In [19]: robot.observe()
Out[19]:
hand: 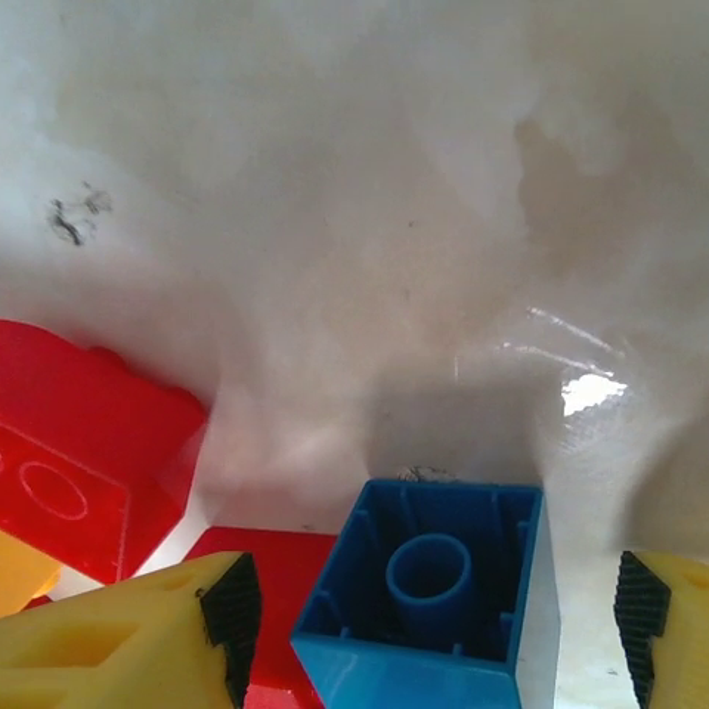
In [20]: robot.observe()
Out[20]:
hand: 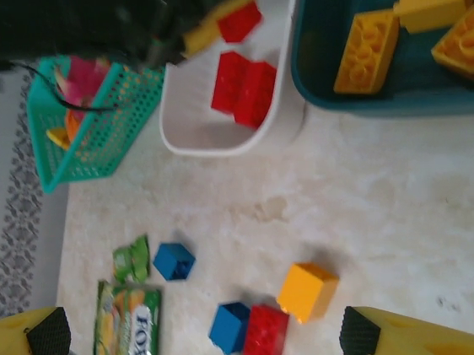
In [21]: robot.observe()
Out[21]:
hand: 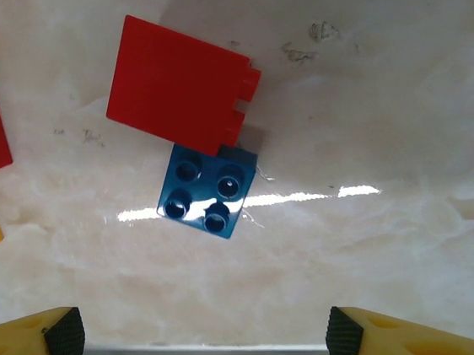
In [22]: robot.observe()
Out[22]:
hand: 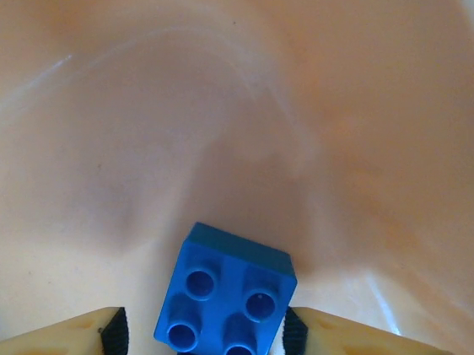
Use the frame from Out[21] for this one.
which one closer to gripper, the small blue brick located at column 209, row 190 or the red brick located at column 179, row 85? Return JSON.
{"estimate": "small blue brick"}
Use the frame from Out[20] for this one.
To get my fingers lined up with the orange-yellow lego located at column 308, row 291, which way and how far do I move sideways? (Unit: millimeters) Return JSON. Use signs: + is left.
{"left_mm": -84}
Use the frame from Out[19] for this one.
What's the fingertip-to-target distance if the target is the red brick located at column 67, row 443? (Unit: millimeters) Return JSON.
{"estimate_mm": 61}
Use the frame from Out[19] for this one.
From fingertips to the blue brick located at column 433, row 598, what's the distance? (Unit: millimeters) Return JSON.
{"estimate_mm": 8}
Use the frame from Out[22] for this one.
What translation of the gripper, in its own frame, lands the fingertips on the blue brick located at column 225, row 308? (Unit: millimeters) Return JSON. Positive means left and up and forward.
{"left_mm": -5, "up_mm": 6, "forward_mm": -1}
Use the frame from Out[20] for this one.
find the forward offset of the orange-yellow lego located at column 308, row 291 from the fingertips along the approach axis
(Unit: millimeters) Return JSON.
{"estimate_mm": 140}
